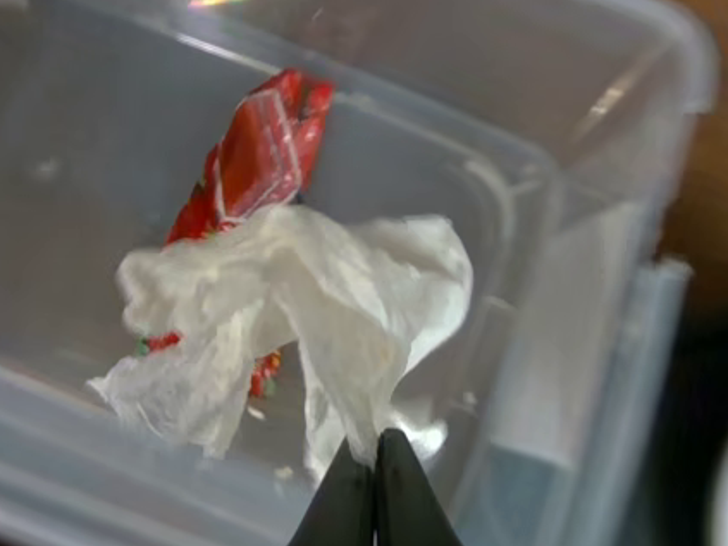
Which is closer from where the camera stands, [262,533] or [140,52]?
[262,533]

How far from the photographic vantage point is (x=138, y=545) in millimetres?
217

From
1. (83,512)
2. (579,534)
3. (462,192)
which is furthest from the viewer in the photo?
(462,192)

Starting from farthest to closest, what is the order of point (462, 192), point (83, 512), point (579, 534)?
point (462, 192) > point (83, 512) > point (579, 534)

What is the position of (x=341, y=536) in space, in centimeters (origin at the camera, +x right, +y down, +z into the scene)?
(-0.2, 2.9, 6.2)

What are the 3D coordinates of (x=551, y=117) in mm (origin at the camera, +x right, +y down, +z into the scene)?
(76, -63, 223)

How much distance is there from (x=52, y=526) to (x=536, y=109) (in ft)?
0.819

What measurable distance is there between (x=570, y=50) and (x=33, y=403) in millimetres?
240

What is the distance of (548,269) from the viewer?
0.236 metres

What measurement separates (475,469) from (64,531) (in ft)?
0.524

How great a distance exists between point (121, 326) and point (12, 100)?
0.118 metres

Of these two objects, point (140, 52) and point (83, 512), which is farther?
point (140, 52)

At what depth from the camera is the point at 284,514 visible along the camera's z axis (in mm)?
218

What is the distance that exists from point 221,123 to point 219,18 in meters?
0.051

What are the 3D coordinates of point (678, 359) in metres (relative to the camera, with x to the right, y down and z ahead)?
(0.138, 0.038, 0.239)

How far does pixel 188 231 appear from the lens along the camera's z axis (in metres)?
0.227

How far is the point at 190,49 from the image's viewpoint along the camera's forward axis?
26.4 cm

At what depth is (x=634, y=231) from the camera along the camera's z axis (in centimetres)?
15.3

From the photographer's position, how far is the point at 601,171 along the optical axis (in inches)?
7.56

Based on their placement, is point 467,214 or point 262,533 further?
point 467,214

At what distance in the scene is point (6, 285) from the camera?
0.775 ft

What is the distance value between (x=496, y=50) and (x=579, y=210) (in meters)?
0.067

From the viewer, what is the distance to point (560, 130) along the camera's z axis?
22.8 cm
